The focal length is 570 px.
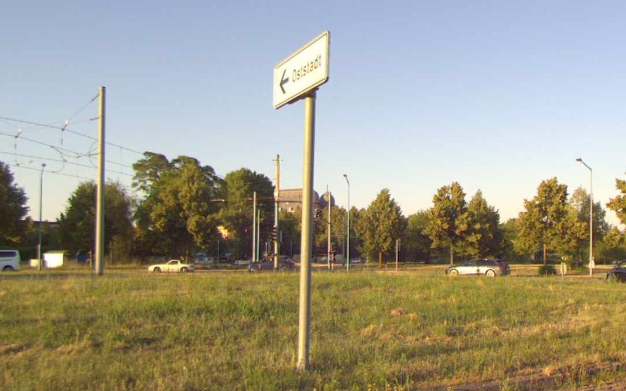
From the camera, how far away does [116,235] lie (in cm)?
7865

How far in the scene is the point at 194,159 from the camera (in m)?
72.4

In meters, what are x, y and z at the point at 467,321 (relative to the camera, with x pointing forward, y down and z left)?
(8.50, 1.86, -2.38)

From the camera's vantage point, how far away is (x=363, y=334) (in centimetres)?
751

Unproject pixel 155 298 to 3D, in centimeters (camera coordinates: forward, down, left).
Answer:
(1106, 189, 297)

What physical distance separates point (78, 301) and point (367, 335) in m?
6.00

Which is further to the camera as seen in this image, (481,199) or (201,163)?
(201,163)

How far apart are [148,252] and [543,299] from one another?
7498 centimetres

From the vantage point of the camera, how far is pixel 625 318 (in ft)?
30.3

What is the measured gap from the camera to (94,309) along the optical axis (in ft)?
31.4

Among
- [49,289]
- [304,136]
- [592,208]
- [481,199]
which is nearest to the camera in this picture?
[304,136]

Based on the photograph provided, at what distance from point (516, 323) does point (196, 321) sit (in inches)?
193

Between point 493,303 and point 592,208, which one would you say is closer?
point 493,303

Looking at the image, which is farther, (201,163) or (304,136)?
(201,163)

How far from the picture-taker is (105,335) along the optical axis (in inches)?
267

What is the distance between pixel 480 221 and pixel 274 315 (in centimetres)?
5455

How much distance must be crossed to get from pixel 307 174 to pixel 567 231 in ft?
175

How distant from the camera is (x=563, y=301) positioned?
1145 centimetres

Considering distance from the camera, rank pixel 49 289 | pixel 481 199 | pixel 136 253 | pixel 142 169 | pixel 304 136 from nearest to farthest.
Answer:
pixel 304 136 → pixel 49 289 → pixel 481 199 → pixel 142 169 → pixel 136 253

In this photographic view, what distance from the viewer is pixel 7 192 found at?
194 feet

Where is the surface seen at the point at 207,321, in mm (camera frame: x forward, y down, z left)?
(8323, 1746, 1498)

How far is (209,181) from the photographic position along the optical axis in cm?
7360

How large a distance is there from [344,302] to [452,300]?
222 centimetres
